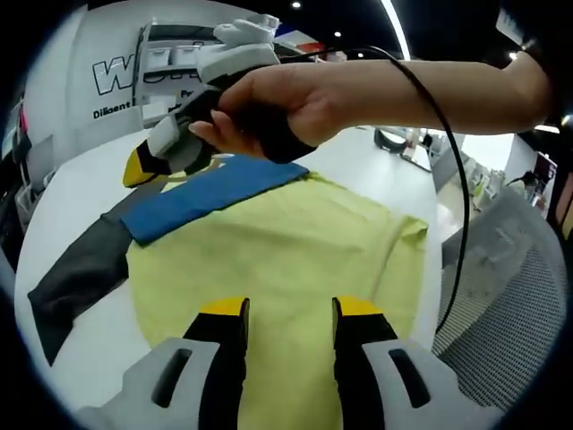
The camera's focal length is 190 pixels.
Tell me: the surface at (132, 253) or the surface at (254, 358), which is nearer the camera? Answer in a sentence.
Pretty sure it's the surface at (254, 358).
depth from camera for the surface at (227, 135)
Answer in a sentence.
I'd say 116 mm.
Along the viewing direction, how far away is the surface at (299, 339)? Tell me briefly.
Roughly 121 mm from the viewpoint.
